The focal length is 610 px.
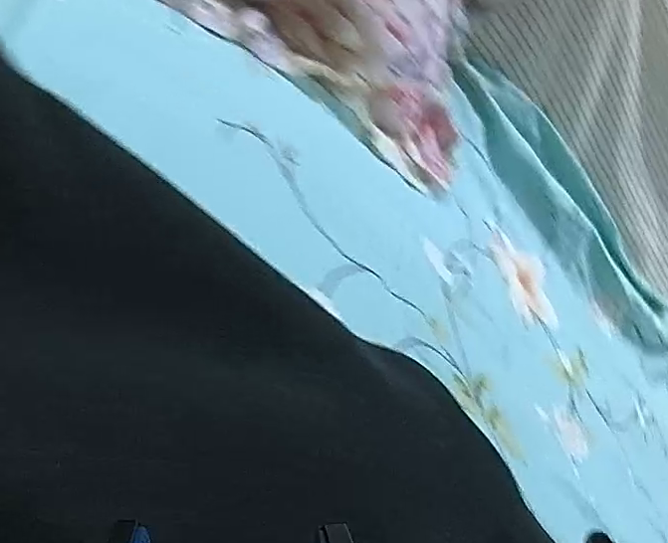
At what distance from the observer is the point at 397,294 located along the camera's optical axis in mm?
357

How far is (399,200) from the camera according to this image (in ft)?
1.424

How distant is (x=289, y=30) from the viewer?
1.403 ft

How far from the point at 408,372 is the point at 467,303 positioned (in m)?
0.176

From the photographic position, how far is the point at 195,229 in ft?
0.658

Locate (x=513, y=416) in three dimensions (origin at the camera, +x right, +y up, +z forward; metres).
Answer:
(0.123, -0.092, 0.393)

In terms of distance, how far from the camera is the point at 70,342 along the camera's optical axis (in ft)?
0.486

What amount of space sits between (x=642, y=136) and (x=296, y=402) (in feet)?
2.146

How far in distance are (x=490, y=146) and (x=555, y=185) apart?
89 millimetres

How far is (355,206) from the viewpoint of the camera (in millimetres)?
378

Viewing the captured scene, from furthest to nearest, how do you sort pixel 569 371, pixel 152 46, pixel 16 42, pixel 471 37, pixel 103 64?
pixel 471 37 > pixel 569 371 > pixel 152 46 > pixel 103 64 > pixel 16 42

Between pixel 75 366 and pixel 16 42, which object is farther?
pixel 16 42

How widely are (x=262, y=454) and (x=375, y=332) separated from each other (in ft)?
0.483

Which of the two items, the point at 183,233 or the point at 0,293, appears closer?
the point at 0,293

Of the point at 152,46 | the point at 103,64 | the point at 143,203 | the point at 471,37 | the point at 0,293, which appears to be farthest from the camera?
the point at 471,37

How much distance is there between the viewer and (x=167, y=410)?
0.160 metres

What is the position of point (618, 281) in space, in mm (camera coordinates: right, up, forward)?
(350, 0, 697)

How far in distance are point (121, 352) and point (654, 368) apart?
30.49 inches

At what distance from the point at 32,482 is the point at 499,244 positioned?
19.41 inches

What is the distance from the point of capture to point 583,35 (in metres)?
0.581

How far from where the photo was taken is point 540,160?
66.7cm

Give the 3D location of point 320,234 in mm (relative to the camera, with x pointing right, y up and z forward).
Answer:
(-7, 20, 329)
